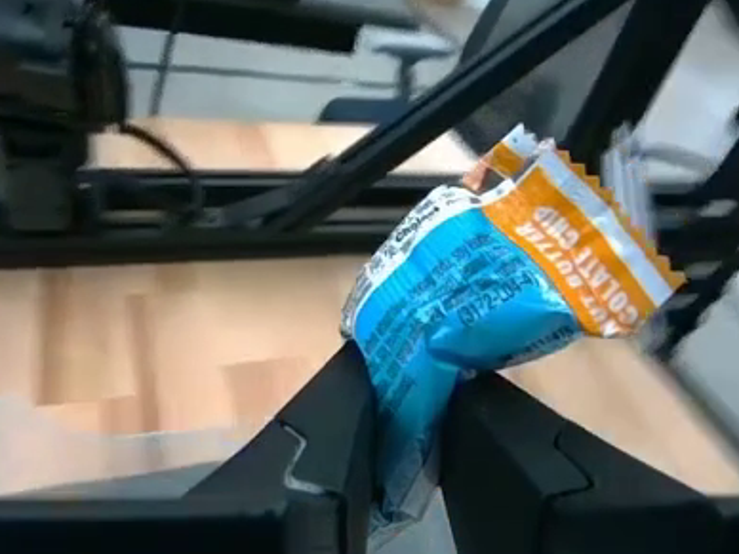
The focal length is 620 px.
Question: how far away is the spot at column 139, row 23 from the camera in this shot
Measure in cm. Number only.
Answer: 57.9

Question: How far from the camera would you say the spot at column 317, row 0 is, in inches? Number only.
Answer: 23.7

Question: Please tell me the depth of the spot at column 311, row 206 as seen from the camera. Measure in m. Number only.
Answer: 0.377

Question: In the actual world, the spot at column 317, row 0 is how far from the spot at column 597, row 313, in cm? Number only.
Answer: 59.8

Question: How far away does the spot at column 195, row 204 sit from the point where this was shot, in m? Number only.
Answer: 0.370

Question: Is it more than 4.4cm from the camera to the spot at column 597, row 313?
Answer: Yes.

